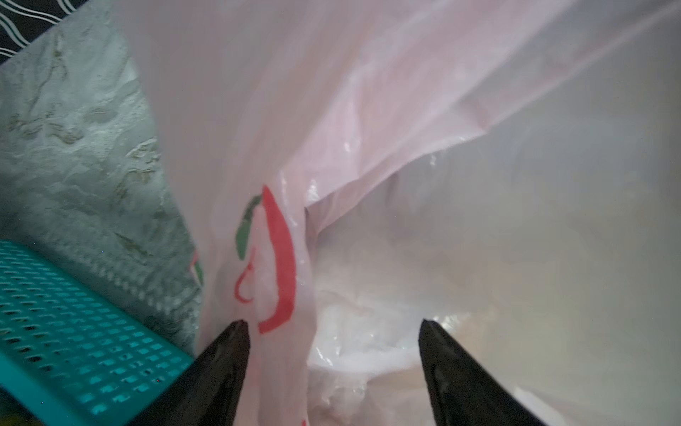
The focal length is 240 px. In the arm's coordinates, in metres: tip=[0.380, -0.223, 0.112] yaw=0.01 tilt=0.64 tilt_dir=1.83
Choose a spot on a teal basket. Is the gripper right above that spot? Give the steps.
Teal basket: at (86, 366)
Spot straight below the gripper: (358, 287)
Offset right in the picture ~ -0.162 m
Offset up in the picture ~ -0.035 m
Picture right, in the arm's axes = (cos(yaw), sin(yaw)) = (cos(0.01), sin(0.01)) = (1.000, 0.010)
Picture up, in the arm's axes = (-sin(yaw), cos(yaw)) = (-0.010, 1.000)
Move = offset right * picture right + offset up * picture up = -0.162 * (1.000, 0.010) + (-0.035) * (-0.010, 1.000) = (-0.162, -0.037) m
New position = tip + move = (0.380, -0.223) + (-0.162, -0.037) = (0.218, -0.260) m
Length of the move = sqrt((-0.162)**2 + (-0.037)**2) = 0.166 m
Lined up (within 0.02 m)? 0.166 >= 0.02, so no
